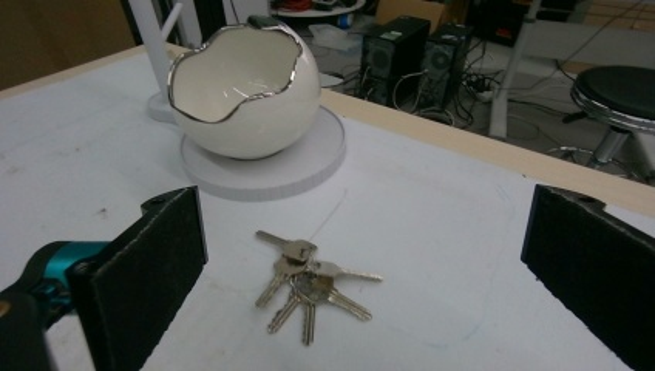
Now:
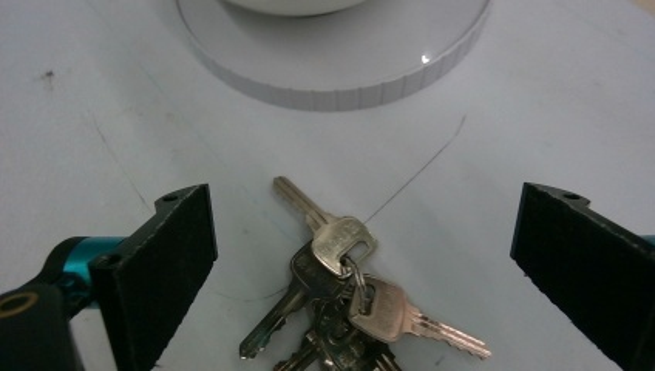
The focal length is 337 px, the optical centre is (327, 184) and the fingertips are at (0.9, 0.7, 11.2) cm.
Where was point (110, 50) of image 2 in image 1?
[142, 192]
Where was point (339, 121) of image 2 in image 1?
[284, 202]
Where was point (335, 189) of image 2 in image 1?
[290, 230]
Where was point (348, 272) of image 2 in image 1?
[305, 257]
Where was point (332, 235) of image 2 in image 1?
[293, 246]
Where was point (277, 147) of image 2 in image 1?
[253, 219]
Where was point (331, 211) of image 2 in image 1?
[289, 239]
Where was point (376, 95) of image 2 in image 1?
[300, 186]
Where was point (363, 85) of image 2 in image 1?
[293, 181]
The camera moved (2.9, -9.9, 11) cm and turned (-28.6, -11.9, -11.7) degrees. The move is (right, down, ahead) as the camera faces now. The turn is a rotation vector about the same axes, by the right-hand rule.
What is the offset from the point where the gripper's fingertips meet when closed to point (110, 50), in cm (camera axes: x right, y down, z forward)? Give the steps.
Same point in image 1: (142, 192)
Lens distortion: small
Corrected for the turn = (142, 192) rotated by (28.6, 11.9, 11.7) degrees = (226, -16)
Disparity in x = 226 − 110 = 116 px
Pixels from centre = 226 − 327 = -101 px
Depth = (focal length × move right − pixels from centre × move ahead) / disparity = (337 × 2.9 − (-101) × 11) / 116 = (977.3 − (-1111)) / 116 = 2088.3 / 116 = 18.0 cm
Right of the camera ≈ -11.7 cm
Down from the camera ≈ -7.3 cm
From the fingertips = (right, down, depth) − fingertips = (-11.7, -7.3, 18.0) − (0.9, 0.7, 11.2) = (-12.6, -8.0, 6.8) cm
Is that point where the fingertips would close? no
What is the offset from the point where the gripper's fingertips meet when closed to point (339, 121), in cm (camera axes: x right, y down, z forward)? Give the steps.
Same point in image 1: (284, 202)
Lens distortion: small
Corrected for the turn = (284, 202) rotated by (28.6, 11.9, 11.7) degrees = (370, 21)
Disparity in y = 21 − 121 = -100 px
Pixels from centre = 21 − 184 = -163 px
Depth = (focal length × move down − pixels from centre × move ahead) / disparity = (337 × (-9.9) − (-163) × 11) / (-100) = (-3336.3 − (-1793)) / (-100) = -1543.3 / (-100) = 15.4 cm
Right of the camera = (x − centre x) × depth / focal length = (339 − 327) × 15.4 / 337 = 0.5 cm
Down from the camera = (y − centre y) × depth / focal length = (121 − 184) × 15.4 / 337 = -2.9 cm
From the fingertips = (right, down, depth) − fingertips = (0.5, -2.9, 15.4) − (0.9, 0.7, 11.2) = (-0.4, -3.6, 4.2) cm
Is that point where the fingertips would close? no
